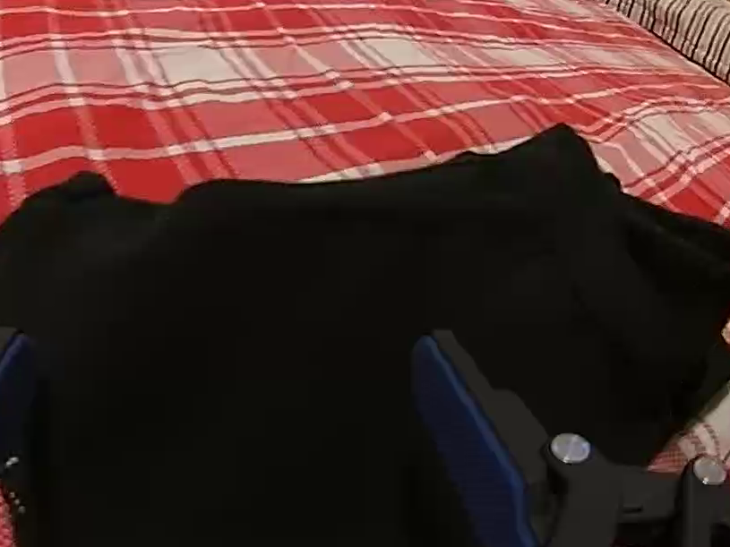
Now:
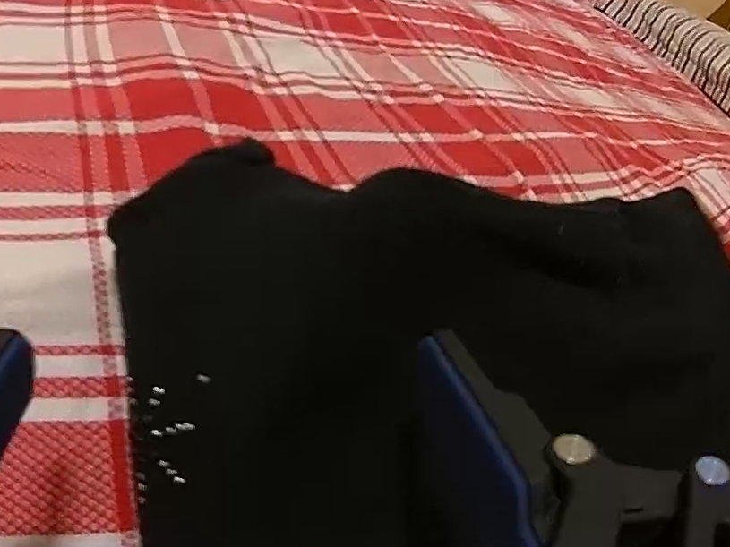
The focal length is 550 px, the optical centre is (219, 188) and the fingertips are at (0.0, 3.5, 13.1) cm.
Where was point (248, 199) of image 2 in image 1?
[78, 236]
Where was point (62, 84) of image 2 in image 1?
out of view
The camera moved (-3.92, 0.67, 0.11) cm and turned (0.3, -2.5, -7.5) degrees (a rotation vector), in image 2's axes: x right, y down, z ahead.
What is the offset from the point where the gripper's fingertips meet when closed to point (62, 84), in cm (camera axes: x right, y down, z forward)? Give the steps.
Same point in image 1: out of view, so can't triangulate
Depth ≈ 25.3 cm
Right of the camera ≈ -7.5 cm
Down from the camera ≈ -5.0 cm
From the fingertips = (right, down, depth) − fingertips = (-7.5, -5.0, 25.3) − (0.0, 3.5, 13.1) = (-7.5, -8.5, 12.2) cm
Would the fingertips close on that exact spot? no
